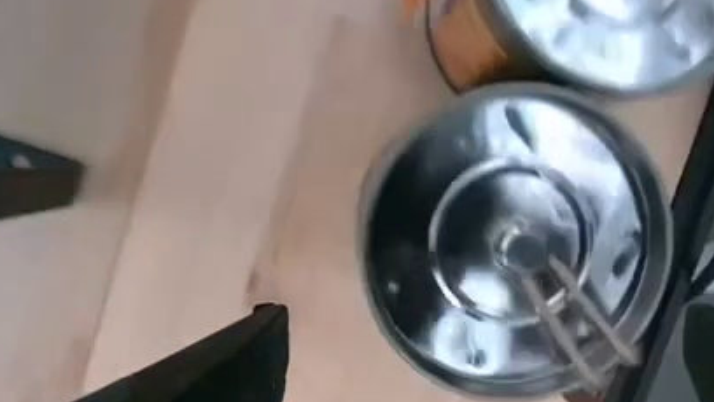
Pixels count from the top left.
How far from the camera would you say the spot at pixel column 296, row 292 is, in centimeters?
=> 22.1 centimeters
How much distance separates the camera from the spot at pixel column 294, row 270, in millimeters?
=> 220 millimeters
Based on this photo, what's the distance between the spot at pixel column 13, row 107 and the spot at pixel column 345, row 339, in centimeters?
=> 14.2 centimeters
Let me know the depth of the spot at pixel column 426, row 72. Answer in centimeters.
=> 21.4 centimeters
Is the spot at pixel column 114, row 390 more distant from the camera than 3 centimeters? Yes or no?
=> Yes
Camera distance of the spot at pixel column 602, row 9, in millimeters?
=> 130 millimeters
